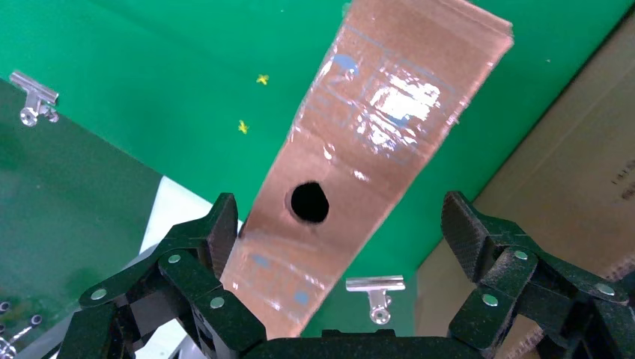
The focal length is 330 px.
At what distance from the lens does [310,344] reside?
6.9 cm

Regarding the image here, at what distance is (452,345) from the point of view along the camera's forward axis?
0.068 m

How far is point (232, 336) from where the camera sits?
7.2 cm

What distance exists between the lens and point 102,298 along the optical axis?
0.085 meters
